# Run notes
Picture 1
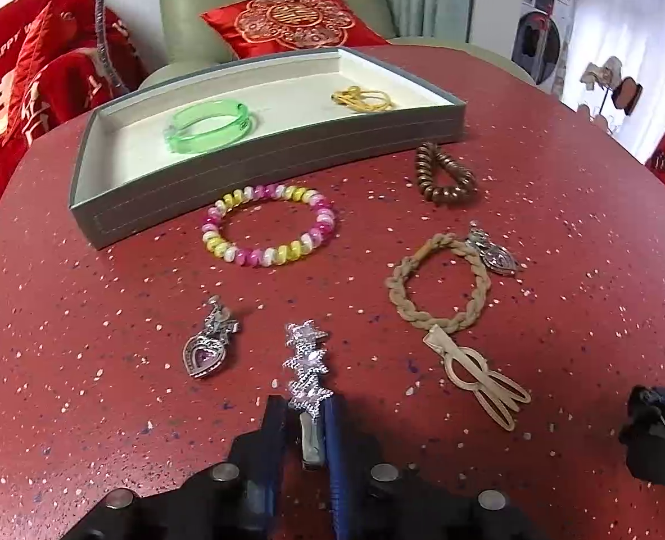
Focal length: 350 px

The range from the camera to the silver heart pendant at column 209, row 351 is 5 in.
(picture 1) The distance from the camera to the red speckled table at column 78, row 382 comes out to 5 in.
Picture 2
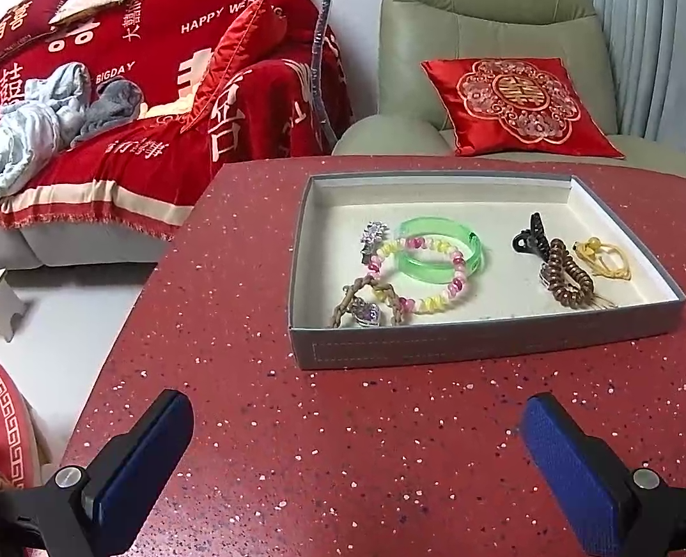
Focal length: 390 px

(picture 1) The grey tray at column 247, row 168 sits 8 in from the camera.
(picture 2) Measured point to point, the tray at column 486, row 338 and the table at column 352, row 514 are 5 in apart.
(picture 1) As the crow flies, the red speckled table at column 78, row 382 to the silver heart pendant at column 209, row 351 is 3 in.
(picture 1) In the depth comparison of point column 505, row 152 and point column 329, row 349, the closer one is point column 329, row 349.
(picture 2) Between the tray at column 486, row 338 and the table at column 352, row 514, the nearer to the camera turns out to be the table.
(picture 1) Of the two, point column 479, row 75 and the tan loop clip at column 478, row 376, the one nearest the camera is the tan loop clip at column 478, row 376.
